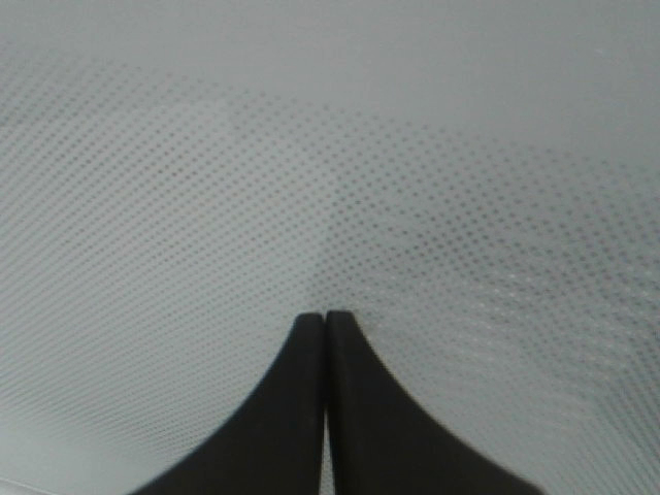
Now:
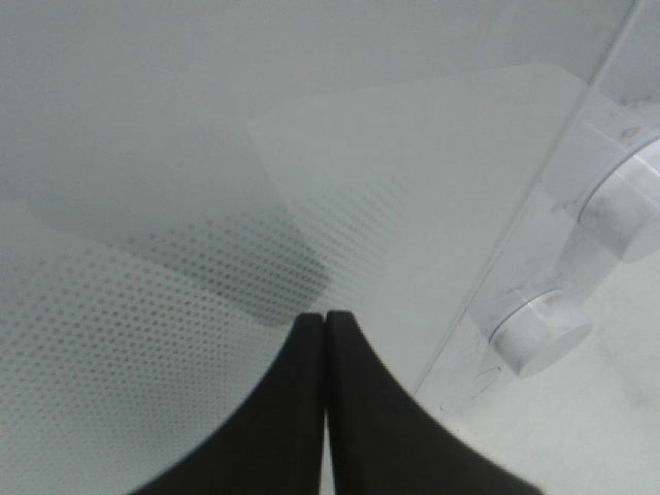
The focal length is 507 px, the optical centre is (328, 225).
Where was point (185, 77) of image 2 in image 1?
out of view
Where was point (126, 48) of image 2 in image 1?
out of view
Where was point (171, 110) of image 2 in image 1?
out of view
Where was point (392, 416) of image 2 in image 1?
on the gripper
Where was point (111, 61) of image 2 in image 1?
out of view
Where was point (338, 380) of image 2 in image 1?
on the gripper
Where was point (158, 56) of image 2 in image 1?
out of view
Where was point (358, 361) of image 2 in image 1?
on the gripper
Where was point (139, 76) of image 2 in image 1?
out of view
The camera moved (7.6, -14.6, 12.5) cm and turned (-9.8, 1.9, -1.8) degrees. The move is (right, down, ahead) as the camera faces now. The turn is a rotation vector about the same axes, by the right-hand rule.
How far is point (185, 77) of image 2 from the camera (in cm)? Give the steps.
Same point in image 1: out of view, so can't triangulate
Depth ≈ 7.7 cm
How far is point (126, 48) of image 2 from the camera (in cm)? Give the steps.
Same point in image 1: out of view, so can't triangulate
Depth ≈ 7.0 cm
